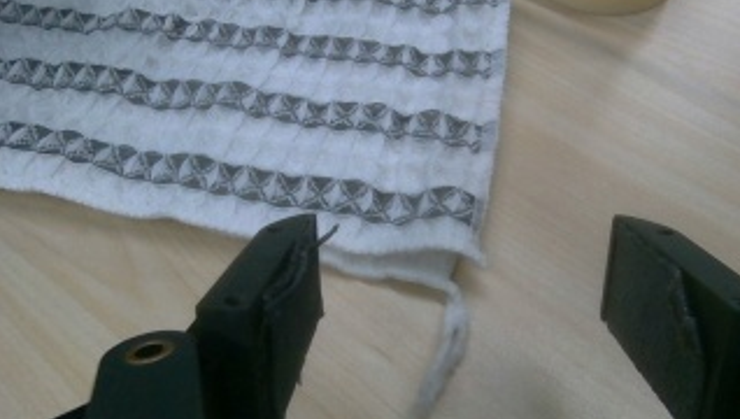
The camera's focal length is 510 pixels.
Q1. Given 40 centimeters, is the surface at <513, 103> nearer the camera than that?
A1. Yes

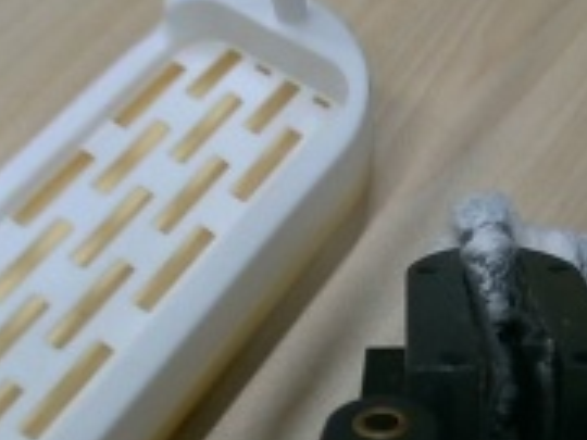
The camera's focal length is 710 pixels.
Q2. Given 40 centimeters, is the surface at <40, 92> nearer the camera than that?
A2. Yes

